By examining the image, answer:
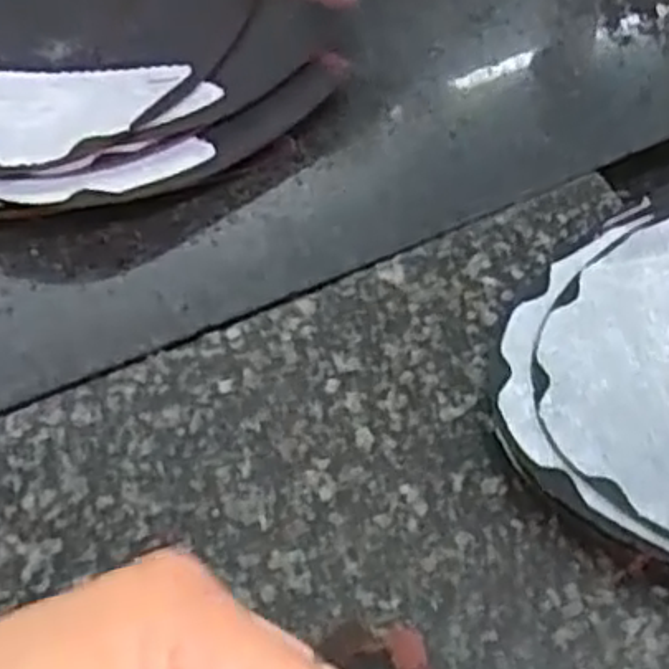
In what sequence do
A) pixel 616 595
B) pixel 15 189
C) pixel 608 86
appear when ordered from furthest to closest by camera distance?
pixel 608 86, pixel 15 189, pixel 616 595

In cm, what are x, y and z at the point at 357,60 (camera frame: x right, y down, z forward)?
(1.1, -12.0, 43.3)

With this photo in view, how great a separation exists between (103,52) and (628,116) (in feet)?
0.76

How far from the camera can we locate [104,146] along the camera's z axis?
40.3 centimetres

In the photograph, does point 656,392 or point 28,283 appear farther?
point 28,283

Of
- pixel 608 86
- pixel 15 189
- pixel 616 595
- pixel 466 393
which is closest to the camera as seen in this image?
pixel 616 595

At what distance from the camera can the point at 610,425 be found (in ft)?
1.06

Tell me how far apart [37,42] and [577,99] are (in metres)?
0.24

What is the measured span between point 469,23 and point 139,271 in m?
0.20

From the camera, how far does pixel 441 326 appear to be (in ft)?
1.24

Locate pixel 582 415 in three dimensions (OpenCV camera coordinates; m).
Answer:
(0.083, 0.027, 0.325)

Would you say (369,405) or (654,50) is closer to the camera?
(369,405)

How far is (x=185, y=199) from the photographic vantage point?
1.353 feet

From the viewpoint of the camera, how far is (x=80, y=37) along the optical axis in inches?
17.14

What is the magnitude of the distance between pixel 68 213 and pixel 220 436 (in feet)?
0.40

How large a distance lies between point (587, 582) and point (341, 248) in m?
0.16

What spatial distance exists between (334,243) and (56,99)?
12.7 centimetres

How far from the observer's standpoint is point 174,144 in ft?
1.35

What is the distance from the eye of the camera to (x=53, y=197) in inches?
15.60

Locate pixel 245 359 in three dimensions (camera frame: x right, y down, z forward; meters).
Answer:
(-0.033, 0.009, 0.376)

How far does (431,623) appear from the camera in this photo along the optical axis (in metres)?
0.32

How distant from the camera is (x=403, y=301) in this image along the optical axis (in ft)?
1.26

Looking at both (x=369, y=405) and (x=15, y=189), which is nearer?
(x=369, y=405)
